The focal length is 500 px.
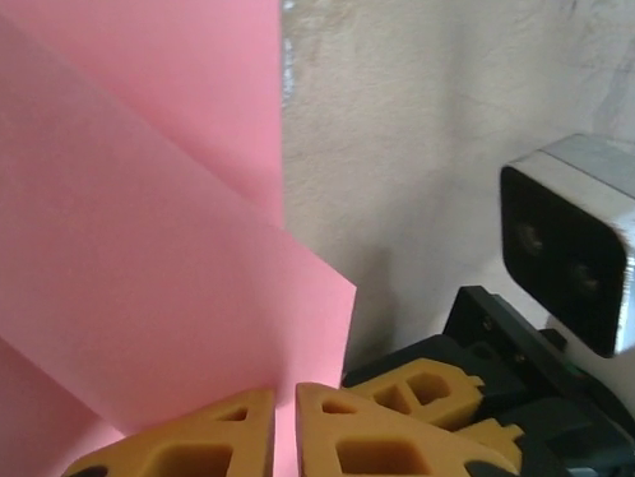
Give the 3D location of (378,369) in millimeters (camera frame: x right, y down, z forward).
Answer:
(18, 40, 155)

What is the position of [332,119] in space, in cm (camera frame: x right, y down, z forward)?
(0.3, -2.7, 11.2)

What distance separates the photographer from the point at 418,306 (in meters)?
0.198

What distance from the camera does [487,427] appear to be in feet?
0.434

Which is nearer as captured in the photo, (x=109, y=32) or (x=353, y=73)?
(x=109, y=32)

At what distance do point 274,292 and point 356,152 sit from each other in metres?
0.050

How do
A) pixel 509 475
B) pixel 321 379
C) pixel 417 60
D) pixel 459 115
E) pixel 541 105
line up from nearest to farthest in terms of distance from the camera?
1. pixel 509 475
2. pixel 321 379
3. pixel 417 60
4. pixel 459 115
5. pixel 541 105

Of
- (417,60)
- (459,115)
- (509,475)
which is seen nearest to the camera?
(509,475)

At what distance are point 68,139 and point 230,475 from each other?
0.154 feet

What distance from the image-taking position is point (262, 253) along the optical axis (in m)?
0.086

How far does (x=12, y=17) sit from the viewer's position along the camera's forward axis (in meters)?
0.055

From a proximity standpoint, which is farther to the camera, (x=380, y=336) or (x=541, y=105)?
(x=541, y=105)

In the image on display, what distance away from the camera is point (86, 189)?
0.207 feet

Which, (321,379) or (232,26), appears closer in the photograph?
(232,26)

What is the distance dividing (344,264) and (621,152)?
73mm

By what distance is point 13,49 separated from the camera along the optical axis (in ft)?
0.176

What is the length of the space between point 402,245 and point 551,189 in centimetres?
5.4

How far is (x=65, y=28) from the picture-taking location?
0.198 feet

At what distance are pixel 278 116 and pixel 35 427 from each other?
70mm

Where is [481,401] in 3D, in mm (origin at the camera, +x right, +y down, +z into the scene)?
(45, 45, 142)

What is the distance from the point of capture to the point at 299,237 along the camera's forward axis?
0.118 meters

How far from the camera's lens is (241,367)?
90 mm

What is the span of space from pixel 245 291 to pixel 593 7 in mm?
247
